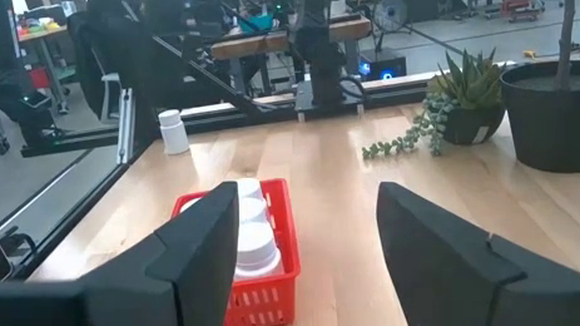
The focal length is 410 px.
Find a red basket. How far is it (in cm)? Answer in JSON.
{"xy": [262, 297], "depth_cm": 28.3}
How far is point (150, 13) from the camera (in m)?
0.678
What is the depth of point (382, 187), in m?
0.102
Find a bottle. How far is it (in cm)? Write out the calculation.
Pixel: (173, 129)
Edge pixels: (169, 111), (177, 153)
Size in pixels = √((177 - 169)² + (153 - 111)²) = 43 px
Physical size ≈ 7.2 cm
Distance = focal length · physical size / size in pixels = 410 · 7.2 / 43 = 68.7 cm
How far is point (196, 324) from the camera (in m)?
0.070
